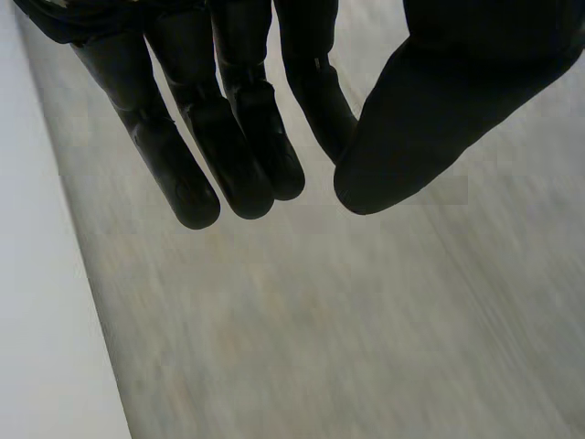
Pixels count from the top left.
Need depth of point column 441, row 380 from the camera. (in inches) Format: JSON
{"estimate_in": 20.8}

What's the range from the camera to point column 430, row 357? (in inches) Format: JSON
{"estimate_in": 21.2}

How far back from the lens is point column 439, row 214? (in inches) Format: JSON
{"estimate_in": 23.7}

